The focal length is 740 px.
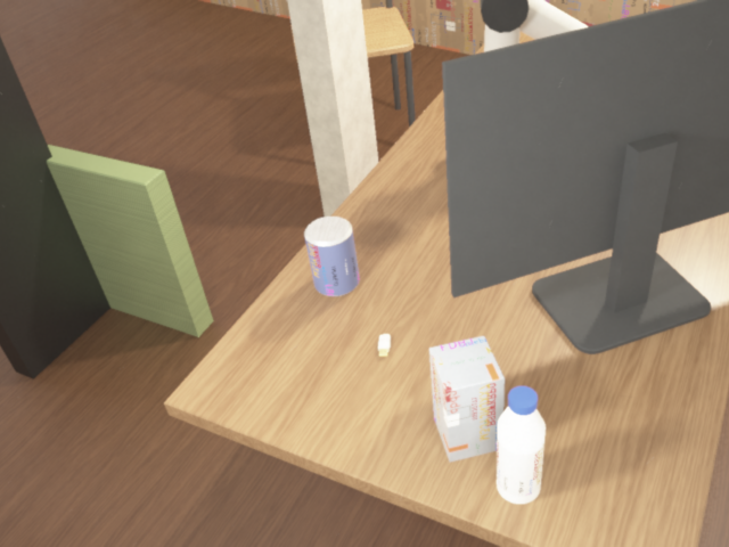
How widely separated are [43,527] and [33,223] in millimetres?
826

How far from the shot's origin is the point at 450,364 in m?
0.863

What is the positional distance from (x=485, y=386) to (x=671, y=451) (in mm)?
258

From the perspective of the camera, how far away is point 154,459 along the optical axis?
1966mm

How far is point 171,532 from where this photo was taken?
179.3 centimetres

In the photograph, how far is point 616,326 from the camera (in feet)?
3.449

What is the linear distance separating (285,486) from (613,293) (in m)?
1.098

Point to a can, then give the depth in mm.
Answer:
(332, 255), 1122 mm

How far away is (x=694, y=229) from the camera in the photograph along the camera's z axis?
1214 mm

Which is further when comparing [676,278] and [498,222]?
[676,278]

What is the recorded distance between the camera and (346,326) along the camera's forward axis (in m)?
1.125

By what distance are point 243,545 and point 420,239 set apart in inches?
36.53

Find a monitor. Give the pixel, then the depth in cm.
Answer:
[625, 152], 92.9 cm

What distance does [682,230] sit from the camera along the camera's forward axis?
1.215 meters

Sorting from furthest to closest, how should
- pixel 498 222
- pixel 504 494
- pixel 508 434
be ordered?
pixel 498 222
pixel 504 494
pixel 508 434

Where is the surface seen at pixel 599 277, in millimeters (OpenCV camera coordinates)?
(363, 6, 1134)

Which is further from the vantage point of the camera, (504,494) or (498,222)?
(498,222)

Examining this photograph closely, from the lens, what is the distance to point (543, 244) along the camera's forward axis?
38.57 inches

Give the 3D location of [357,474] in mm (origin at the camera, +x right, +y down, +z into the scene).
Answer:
(-9, 250, 920)

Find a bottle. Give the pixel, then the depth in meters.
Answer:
(521, 447), 0.795 meters

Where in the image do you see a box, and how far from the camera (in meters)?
(467, 397), 0.847 meters
